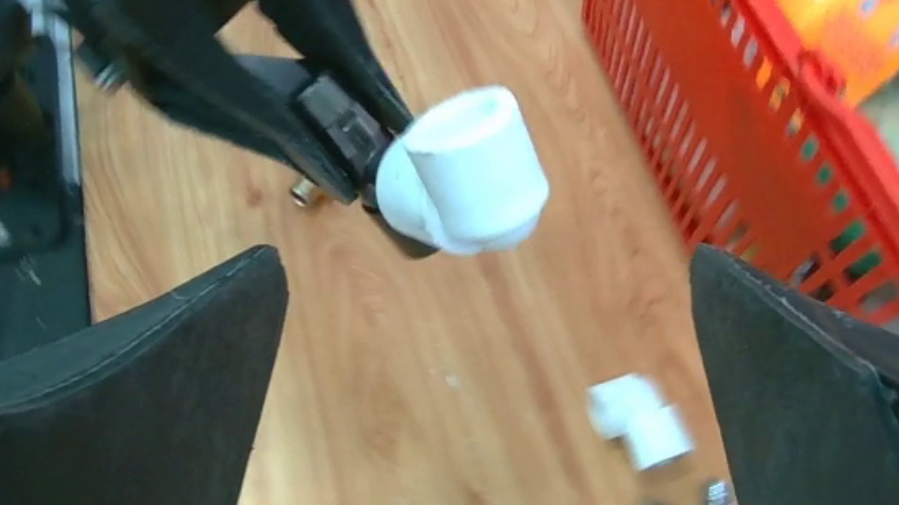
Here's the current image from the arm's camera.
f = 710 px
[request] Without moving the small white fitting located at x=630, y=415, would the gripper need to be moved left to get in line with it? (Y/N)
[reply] N.
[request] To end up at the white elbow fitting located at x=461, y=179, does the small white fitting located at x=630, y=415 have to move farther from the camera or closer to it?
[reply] Closer.
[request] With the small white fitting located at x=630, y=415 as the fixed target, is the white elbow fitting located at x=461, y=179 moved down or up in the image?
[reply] Down.
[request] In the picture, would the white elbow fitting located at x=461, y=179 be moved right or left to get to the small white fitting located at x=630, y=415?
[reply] Right.
